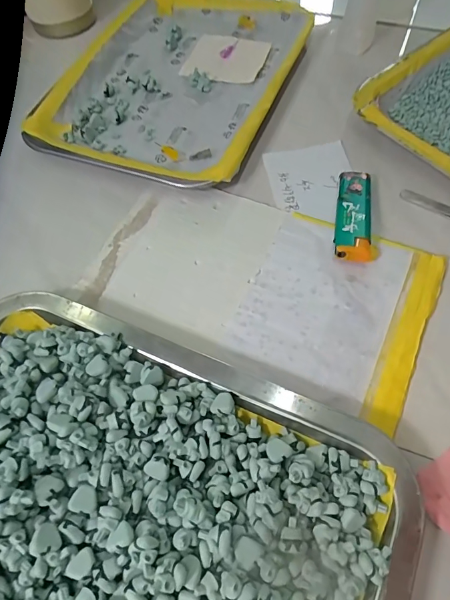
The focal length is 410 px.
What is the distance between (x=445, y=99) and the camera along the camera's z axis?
340 millimetres

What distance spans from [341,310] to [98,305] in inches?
6.08

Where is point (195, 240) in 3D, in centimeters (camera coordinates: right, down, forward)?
(-2.1, -4.2, 28.8)

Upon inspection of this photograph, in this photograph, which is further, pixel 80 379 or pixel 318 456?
pixel 80 379

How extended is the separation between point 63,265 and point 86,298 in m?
0.04

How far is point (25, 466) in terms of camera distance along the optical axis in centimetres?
19.1

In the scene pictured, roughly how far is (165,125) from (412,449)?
0.31 metres

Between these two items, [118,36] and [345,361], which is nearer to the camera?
[345,361]

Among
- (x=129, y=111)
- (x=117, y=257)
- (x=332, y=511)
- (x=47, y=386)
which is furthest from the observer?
(x=129, y=111)

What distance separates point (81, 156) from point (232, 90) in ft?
0.48

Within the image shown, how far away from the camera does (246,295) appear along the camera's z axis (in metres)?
0.26

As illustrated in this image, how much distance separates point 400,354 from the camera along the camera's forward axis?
235 mm

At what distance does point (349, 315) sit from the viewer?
24.7 centimetres

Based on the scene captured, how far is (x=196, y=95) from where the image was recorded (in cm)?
37.1

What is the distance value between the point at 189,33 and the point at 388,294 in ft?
1.13

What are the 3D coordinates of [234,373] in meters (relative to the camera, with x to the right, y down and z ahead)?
(0.005, 0.040, 0.218)

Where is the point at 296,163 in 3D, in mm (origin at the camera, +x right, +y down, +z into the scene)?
(55, -106, 319)

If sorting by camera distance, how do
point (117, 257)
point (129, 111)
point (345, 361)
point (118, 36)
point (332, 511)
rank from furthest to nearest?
point (118, 36) > point (129, 111) > point (117, 257) > point (345, 361) > point (332, 511)

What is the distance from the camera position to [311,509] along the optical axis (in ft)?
0.58

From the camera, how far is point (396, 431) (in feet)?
0.71

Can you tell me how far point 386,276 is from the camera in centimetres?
26.0

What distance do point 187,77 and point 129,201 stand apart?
0.15 metres

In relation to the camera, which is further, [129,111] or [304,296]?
[129,111]
